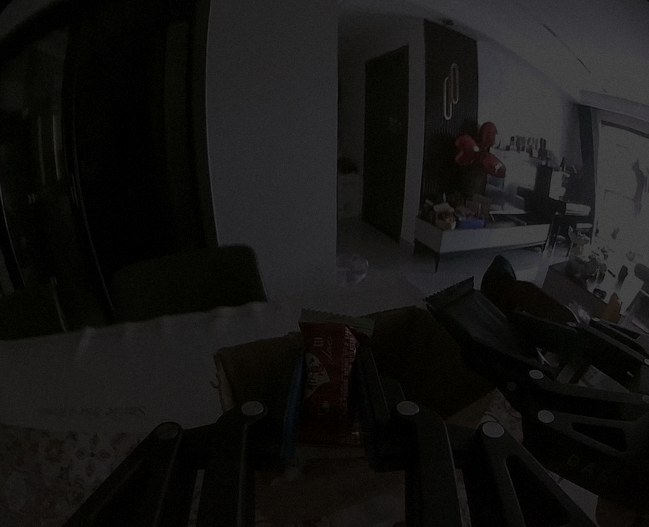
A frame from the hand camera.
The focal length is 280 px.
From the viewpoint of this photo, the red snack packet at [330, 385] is 101 mm away.
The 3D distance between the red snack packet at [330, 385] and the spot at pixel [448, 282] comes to 2284 mm.
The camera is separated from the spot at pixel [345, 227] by 3379 mm.
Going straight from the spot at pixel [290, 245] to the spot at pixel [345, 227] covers 2052 mm.
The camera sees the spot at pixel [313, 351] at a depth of 112 mm.
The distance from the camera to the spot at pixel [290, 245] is 1399 mm.
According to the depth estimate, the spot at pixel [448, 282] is 2151 mm from the camera.
